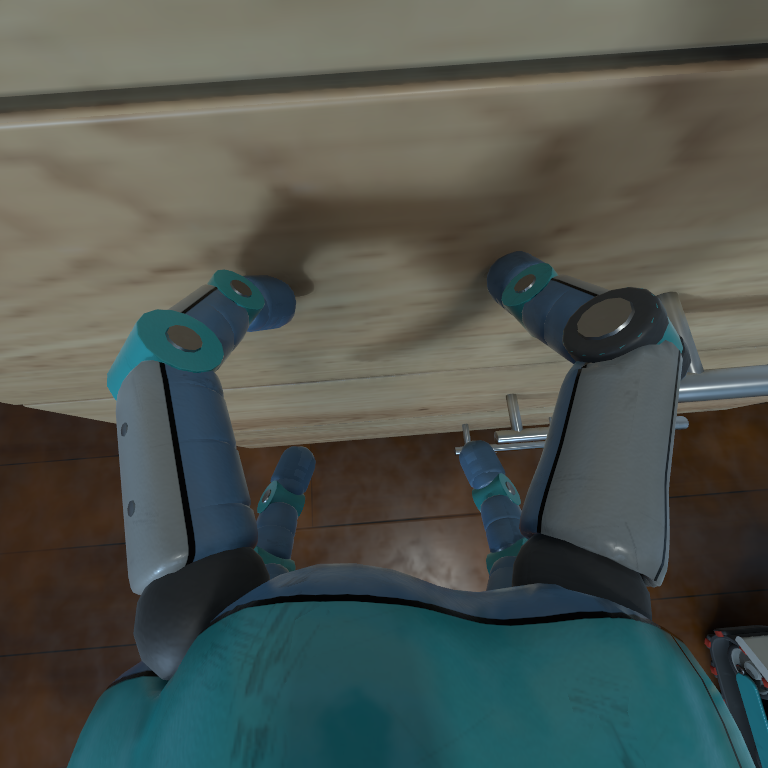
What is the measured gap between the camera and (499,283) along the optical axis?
0.303 ft

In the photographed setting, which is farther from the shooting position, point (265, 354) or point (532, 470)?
point (532, 470)

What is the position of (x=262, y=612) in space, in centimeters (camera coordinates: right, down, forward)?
(-1.1, 2.0, 3.0)

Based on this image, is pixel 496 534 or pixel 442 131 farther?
pixel 496 534

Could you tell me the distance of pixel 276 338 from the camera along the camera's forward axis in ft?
0.483

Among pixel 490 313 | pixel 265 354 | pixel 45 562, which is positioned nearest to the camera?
pixel 490 313

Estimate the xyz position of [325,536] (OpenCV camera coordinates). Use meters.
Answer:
(-0.106, 0.277, 0.610)

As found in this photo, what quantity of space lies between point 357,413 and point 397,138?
287 mm

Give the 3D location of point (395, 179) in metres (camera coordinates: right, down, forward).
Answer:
(0.002, -0.044, 0.072)

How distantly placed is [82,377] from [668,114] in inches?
9.57

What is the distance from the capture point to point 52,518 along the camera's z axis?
2.046 ft

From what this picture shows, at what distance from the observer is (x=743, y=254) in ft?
0.368

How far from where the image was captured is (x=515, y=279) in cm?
8.7

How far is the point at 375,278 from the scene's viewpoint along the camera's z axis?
0.356ft

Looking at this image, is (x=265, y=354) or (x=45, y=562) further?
(x=45, y=562)

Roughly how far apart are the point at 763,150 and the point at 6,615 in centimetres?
100.4

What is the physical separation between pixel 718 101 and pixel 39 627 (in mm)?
957

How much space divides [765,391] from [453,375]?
141 mm

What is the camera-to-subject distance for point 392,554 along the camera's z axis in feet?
1.972

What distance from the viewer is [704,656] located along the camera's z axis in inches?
21.90

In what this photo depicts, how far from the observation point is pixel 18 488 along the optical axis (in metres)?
0.638

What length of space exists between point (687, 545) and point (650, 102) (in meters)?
0.805

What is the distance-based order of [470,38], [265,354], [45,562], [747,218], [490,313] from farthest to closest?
[45,562] > [265,354] > [490,313] > [747,218] > [470,38]
